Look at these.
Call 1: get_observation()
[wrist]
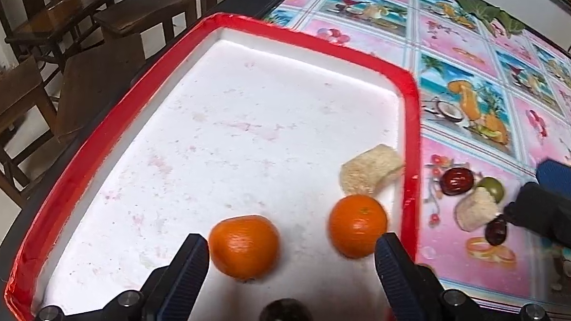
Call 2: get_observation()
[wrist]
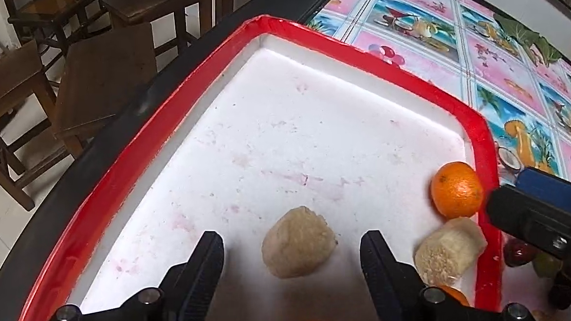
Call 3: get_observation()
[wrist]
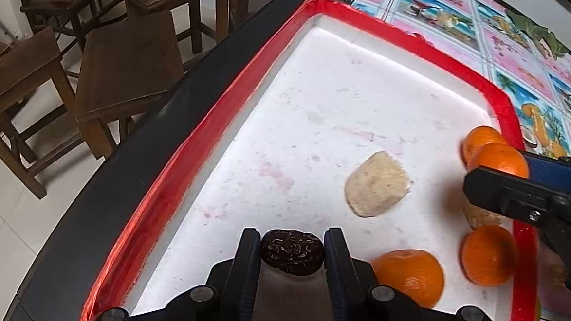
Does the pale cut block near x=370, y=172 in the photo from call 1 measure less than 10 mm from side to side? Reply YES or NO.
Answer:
NO.
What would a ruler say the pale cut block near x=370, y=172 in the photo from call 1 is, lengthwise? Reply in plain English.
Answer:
Somewhere around 45 mm.
